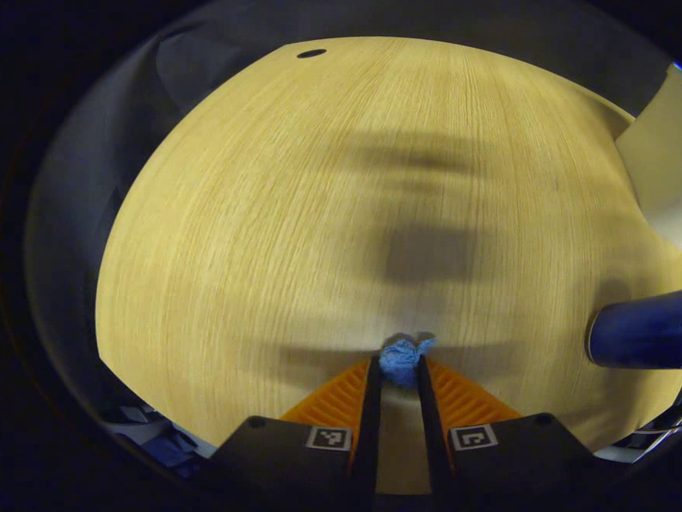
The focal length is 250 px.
**Question:** What's the z-distance of the spot at (251, 273) from the camera?
**Answer:** 17.9 centimeters

**Question:** The spot at (496, 112) is how far from the camera?
**Answer:** 18.6 centimeters

**Question:** In this picture, how far from the camera is the spot at (277, 234)?
**Answer:** 18.4 centimeters

**Question:** Could you estimate how far the spot at (275, 225) is from the camera?
**Answer:** 18.6 centimeters

**Question:** Find the distance between the spot at (398, 365) and the camera.
**Answer:** 13.1 centimeters

**Question:** So is the spot at (220, 280) further from the camera than 40 centimeters, would you say?
**Answer:** no

**Question:** distance camera the spot at (327, 195)
**Answer:** 18.5 centimeters

